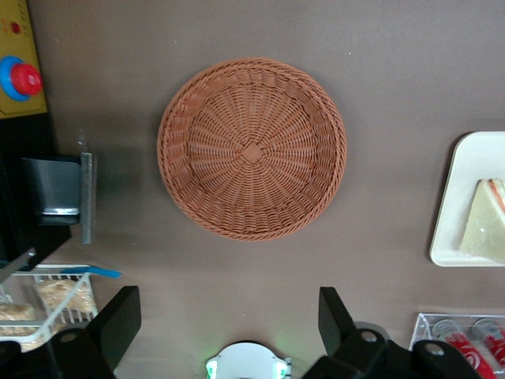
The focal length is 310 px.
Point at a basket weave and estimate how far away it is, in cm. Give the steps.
Position in the image: (253, 145)
Edge pixels: (157, 149), (346, 149)
Span in the image = 346 - 157 = 189 px
True span: about 29.2 cm
Depth = focal length * true span / span in the image = 310 * 29.2 / 189 = 47.9 cm
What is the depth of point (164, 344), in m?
0.716
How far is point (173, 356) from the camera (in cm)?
73.0
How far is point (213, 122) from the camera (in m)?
0.501
